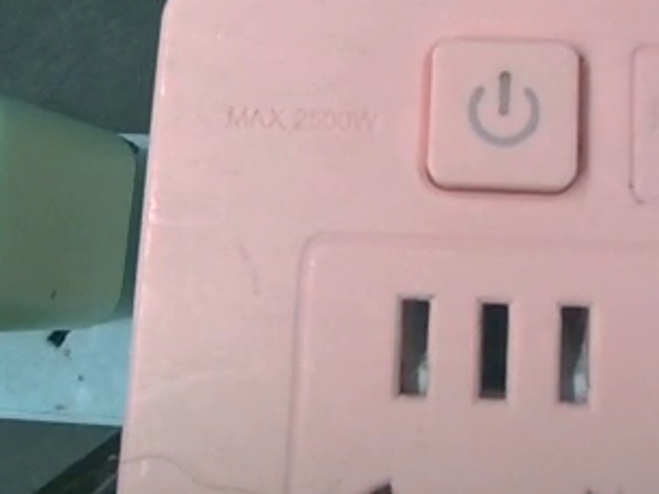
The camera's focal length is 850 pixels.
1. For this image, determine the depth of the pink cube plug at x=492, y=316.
Close to 6.8 cm.
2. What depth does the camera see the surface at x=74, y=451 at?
16.3 cm, roughly.
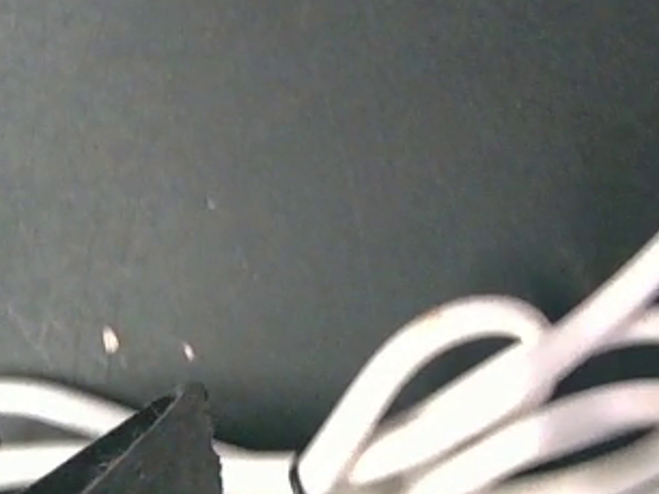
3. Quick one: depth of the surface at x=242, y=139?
18.2 cm from the camera.
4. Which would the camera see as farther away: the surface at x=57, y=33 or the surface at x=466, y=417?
It would be the surface at x=57, y=33.
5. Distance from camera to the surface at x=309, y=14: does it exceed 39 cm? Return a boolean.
false
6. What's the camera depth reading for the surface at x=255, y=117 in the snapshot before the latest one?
The depth is 7.3 cm.
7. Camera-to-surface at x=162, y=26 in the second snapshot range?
That's 18.3 cm.
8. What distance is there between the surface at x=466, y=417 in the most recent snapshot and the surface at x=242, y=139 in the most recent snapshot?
That's roughly 7.4 cm.
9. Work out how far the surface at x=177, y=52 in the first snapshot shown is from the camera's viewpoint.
The surface at x=177, y=52 in the first snapshot shown sits about 7.4 cm away.
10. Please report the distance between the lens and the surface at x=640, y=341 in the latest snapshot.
16.8 cm or so.
